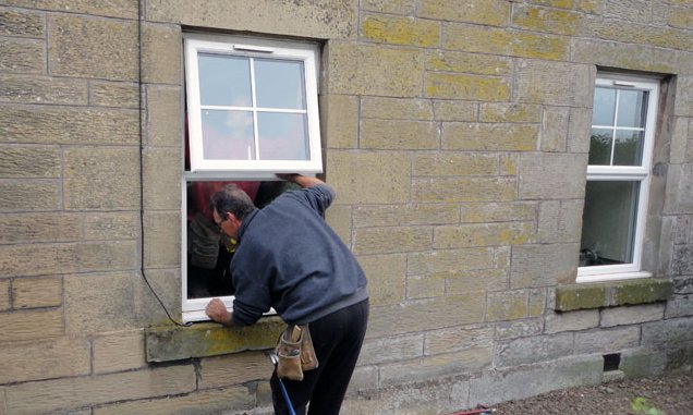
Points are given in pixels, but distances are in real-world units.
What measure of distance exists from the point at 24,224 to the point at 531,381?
3692 mm

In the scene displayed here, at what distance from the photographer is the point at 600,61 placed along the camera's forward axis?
4414mm

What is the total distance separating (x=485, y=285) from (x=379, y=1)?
2.14m

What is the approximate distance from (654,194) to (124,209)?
13.9 feet

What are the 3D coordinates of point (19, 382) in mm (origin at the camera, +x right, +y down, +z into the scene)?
(-1709, 916, 2986)

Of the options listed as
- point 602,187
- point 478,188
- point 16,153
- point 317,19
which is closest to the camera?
point 16,153

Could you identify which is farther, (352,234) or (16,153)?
(352,234)

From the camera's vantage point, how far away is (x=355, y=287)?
3047 millimetres

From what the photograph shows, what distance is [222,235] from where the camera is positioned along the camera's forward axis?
3.62m

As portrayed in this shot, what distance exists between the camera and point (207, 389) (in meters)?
3.44

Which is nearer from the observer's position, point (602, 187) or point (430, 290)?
point (430, 290)

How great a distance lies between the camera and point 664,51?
466 cm

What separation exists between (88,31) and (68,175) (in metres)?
0.75

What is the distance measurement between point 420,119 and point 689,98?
8.57 ft

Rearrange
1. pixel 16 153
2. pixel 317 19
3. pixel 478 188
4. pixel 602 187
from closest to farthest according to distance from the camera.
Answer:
pixel 16 153 < pixel 317 19 < pixel 478 188 < pixel 602 187

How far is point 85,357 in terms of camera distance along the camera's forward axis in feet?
10.2

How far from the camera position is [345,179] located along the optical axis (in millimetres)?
3635

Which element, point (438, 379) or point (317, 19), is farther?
point (438, 379)

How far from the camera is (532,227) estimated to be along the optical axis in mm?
4340

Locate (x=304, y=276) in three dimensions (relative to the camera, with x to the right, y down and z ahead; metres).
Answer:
(-0.21, 0.35, 2.89)

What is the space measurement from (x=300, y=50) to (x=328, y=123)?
48 cm

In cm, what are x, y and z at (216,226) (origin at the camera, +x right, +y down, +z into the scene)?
(-82, 12, 362)

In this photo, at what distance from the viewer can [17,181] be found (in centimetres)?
287
